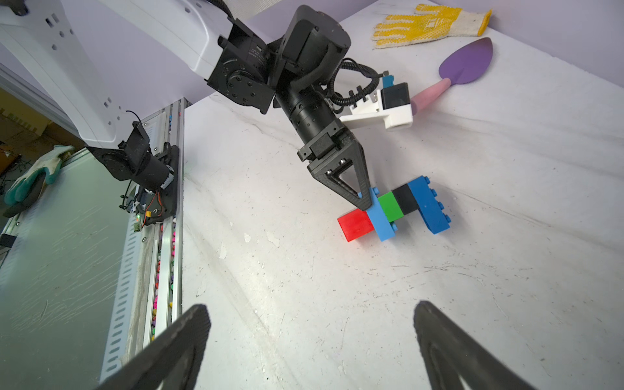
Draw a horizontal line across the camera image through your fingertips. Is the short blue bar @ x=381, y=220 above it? Yes
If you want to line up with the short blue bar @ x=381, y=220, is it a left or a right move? Right
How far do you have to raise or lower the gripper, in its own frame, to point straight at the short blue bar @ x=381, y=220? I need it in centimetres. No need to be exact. 6 cm down
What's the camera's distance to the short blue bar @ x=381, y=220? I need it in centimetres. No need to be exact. 27 cm
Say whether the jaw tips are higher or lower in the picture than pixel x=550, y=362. Higher
